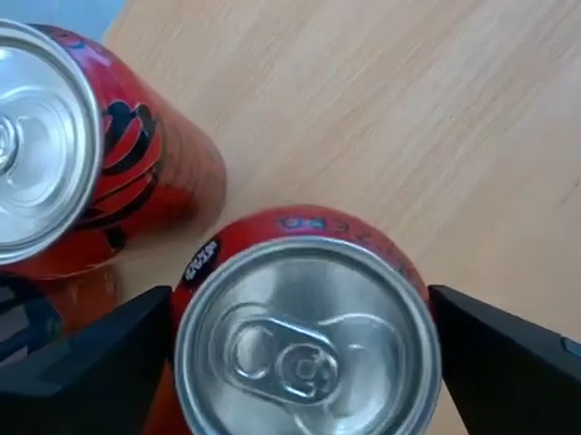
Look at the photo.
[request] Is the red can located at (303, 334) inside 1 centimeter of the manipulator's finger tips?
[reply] no
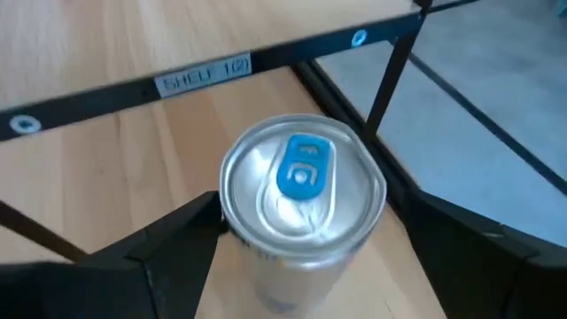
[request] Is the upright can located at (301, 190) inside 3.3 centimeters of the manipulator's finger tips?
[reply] yes
